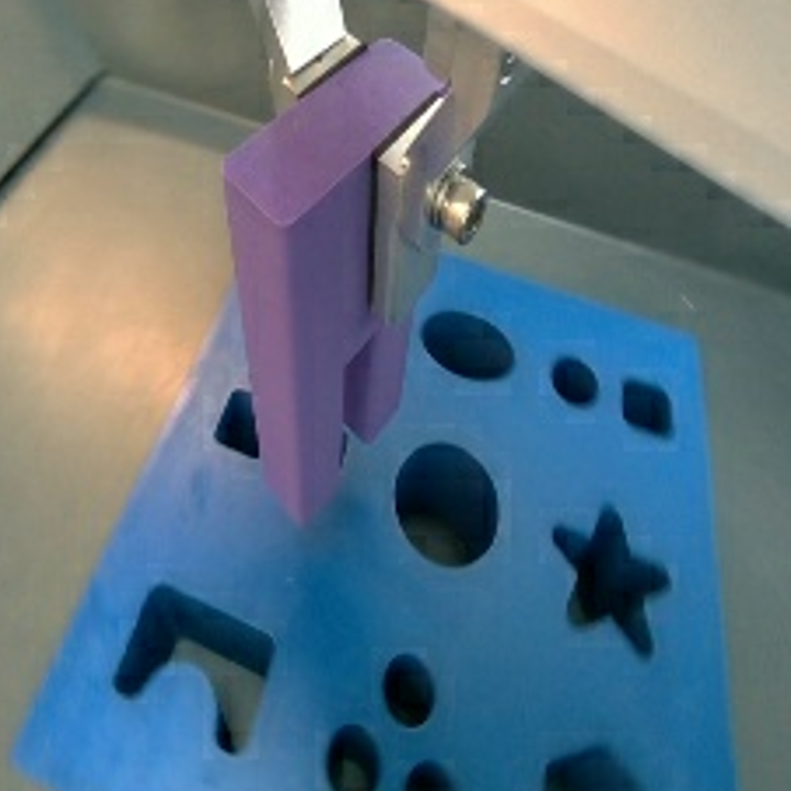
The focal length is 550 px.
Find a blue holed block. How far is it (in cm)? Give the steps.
Location: (505, 600)
Opposite edges: (117, 537), (712, 537)
Size in pixels = 712 - 117 = 595 px
Actual size ≈ 23.9 cm
Distance = focal length × actual size / size in pixels = 550 × 23.9 / 595 = 22.1 cm
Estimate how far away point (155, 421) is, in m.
0.296
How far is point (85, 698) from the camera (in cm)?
18.5
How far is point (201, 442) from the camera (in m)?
0.234
